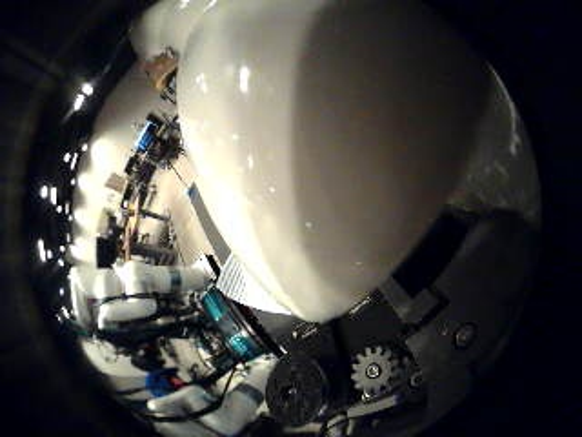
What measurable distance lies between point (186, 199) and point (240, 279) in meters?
2.38

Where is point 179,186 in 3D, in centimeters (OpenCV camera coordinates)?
(-221.4, -58.1, 223.8)

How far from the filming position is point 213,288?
0.48 meters

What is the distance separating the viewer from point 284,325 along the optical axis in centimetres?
28.8

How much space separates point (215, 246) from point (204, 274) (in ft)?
0.58

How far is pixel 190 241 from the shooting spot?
168.3 centimetres

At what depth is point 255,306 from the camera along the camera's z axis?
0.29 m

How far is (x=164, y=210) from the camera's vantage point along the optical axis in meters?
2.26

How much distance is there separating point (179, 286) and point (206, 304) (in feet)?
0.56

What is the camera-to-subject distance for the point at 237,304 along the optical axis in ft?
1.46

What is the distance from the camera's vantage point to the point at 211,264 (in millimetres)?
512

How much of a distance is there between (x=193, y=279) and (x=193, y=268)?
0.06 metres

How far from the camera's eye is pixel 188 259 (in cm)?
160.8

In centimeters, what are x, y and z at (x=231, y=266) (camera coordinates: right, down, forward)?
(-15.3, 13.1, 33.1)

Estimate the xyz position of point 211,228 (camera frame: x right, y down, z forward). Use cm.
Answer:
(-28.4, 4.5, 45.6)

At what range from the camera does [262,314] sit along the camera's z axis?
0.32 meters

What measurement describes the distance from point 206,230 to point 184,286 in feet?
0.76
